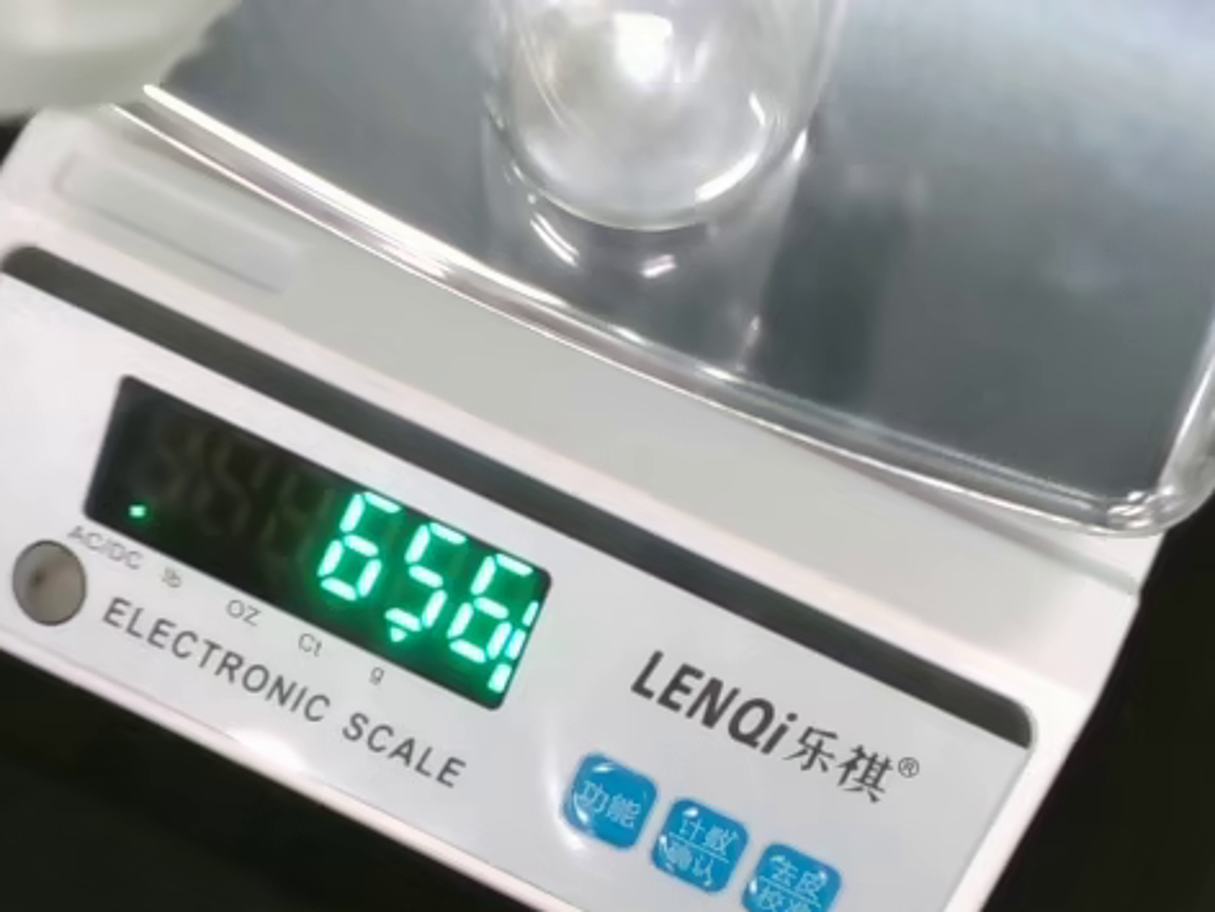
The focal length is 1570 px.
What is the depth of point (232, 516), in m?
0.257
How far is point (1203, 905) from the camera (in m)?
0.285
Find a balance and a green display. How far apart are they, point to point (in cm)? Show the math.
Balance: at (665, 568), depth: about 24.4 cm
Green display: at (323, 547), depth: about 25.5 cm
Gap in the image plane: about 5.5 cm
Depth gap = 25.5 - 24.4 = 1.1 cm
Distance = sqrt(gap in the image plane^2 + depth gap^2) = sqrt(5.5^2 + 1.1^2) = 5.6 cm
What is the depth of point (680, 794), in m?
0.253
